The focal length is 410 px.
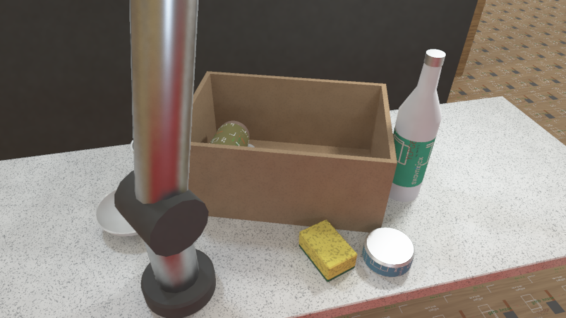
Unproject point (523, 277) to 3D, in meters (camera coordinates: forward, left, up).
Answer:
(1.443, -0.842, -0.417)

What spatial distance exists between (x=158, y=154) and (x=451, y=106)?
0.89 metres

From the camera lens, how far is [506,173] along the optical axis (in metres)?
0.90

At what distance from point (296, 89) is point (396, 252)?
39.4cm

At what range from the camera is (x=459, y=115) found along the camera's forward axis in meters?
1.08

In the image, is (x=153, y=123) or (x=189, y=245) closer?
(x=153, y=123)

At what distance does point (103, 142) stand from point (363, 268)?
86.6cm

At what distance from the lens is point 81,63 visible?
105.2 cm

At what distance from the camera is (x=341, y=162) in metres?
0.67

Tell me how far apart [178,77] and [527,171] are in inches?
31.82

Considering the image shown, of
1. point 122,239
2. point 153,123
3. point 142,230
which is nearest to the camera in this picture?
point 153,123

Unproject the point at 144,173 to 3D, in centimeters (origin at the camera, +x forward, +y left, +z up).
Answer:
(48.9, 16.4, -1.8)

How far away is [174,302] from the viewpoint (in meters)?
0.61

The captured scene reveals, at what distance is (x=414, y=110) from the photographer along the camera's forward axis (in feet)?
2.33

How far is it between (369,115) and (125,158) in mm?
549

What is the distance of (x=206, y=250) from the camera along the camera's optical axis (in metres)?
0.73

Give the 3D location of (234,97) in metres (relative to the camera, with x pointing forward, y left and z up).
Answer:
(0.910, 0.107, 0.136)

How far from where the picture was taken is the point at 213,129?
0.95 m

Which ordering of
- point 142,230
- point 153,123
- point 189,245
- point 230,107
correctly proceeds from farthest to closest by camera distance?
1. point 230,107
2. point 189,245
3. point 142,230
4. point 153,123

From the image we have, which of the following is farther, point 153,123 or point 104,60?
point 104,60

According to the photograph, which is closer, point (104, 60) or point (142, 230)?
point (142, 230)

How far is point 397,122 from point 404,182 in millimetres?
125

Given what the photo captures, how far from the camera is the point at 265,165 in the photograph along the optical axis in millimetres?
692
